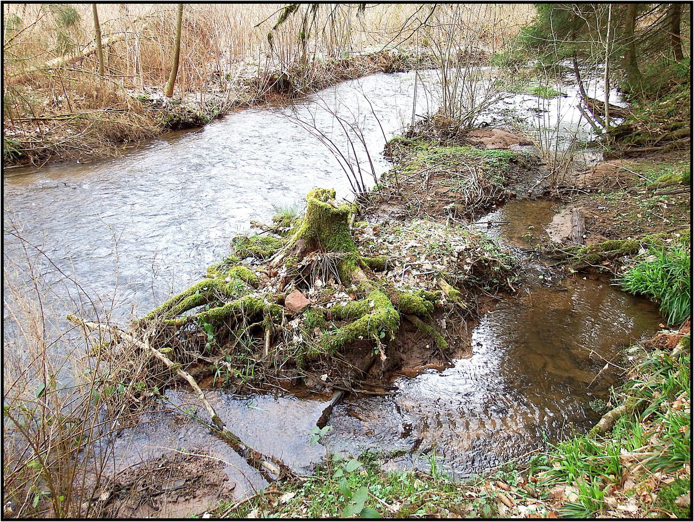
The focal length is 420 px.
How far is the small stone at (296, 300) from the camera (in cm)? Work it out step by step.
Opposite edges: (287, 308), (304, 295)
Actual size ≈ 23.5 cm
Size in pixels = √((304 - 287)² + (308 - 295)²) = 21 px
Distance from the camera = focal length × actual size / size in pixels = 420 × 23.5 / 21 = 470.0 cm
